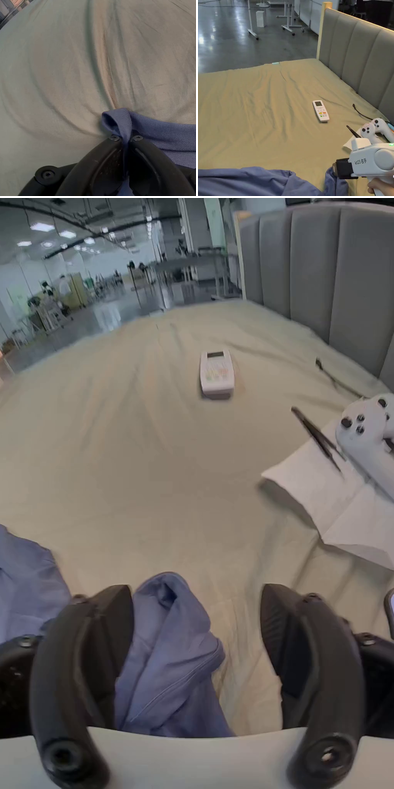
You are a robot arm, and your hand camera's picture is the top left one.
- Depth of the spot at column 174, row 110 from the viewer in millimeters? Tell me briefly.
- 85 mm or so.
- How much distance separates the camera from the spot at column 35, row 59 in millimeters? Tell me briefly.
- It's about 166 mm away.
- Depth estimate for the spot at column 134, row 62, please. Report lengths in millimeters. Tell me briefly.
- The depth is 106 mm.
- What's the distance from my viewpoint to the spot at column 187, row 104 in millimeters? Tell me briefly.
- Estimated at 81 mm.
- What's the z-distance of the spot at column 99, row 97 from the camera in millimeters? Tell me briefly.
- 112 mm or so.
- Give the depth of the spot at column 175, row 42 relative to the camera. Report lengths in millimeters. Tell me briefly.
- Maybe 96 mm.
